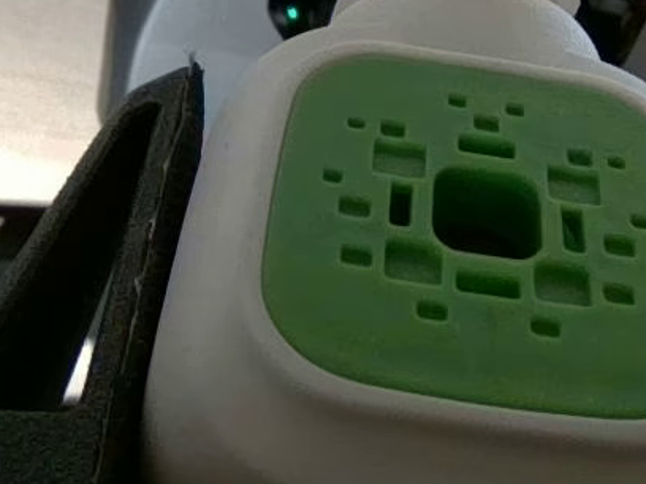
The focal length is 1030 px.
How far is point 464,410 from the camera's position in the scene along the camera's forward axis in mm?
72

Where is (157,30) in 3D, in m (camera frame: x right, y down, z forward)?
(-0.150, -0.192, 0.926)

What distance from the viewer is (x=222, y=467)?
72mm

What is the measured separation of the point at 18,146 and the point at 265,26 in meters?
0.656

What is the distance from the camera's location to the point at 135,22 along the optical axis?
0.924 metres

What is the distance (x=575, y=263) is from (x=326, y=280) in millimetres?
19

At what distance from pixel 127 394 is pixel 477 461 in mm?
27

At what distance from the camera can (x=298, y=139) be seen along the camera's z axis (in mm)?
83

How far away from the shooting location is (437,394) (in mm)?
72

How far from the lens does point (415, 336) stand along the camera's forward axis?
0.074 metres

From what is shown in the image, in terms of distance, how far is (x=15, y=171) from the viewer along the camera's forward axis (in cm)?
149.1

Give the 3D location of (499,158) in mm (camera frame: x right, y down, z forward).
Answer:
(15, -7, 84)

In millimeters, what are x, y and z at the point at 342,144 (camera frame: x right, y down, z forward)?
(2, -8, 83)

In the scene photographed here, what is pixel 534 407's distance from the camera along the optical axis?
0.073m

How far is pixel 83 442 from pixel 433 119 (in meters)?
0.037

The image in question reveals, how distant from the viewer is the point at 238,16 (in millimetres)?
909
